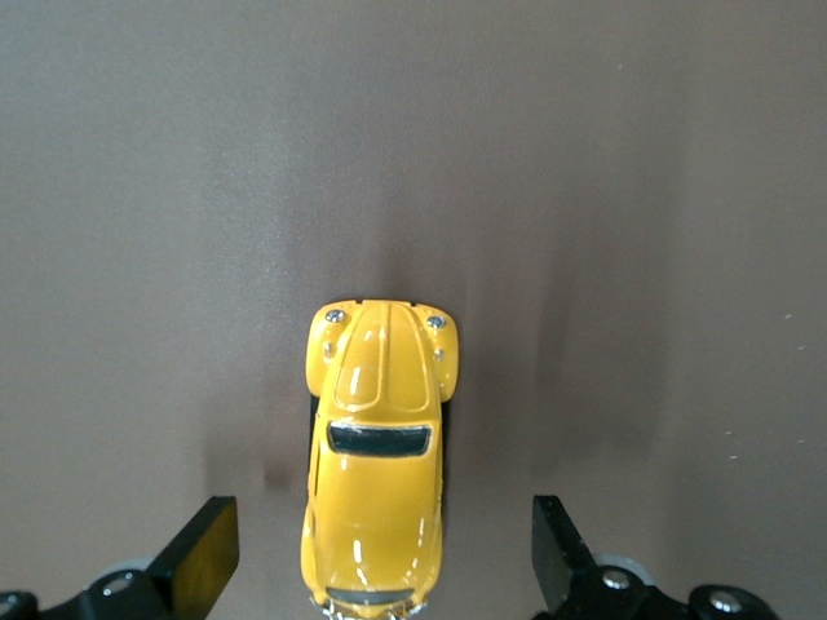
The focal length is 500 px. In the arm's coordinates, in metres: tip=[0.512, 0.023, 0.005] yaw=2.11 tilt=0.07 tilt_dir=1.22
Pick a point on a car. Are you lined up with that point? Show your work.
Car: pixel (379, 452)
Spot straight below the gripper: (386, 504)
Offset right in the picture ≈ -0.001 m
Offset up in the picture ≈ 0.025 m
Picture right, in the arm's axes = (cos(yaw), sin(yaw)) = (cos(2.11), sin(2.11)) = (-0.513, 0.858)
Picture up, in the arm's axes = (-sin(yaw), cos(yaw)) = (-0.858, -0.513)
Move = offset right × picture right + offset up × picture up = -0.001 × (-0.513, 0.858) + 0.025 × (-0.858, -0.513) = (-0.021, -0.014) m
New position = tip + move = (0.512, 0.023) + (-0.021, -0.014) = (0.491, 0.009) m
Distance to move = √((-0.021)² + (-0.014)²) = 0.025 m
Lined up (within 0.02 m)? 0.025 ≥ 0.02, so no
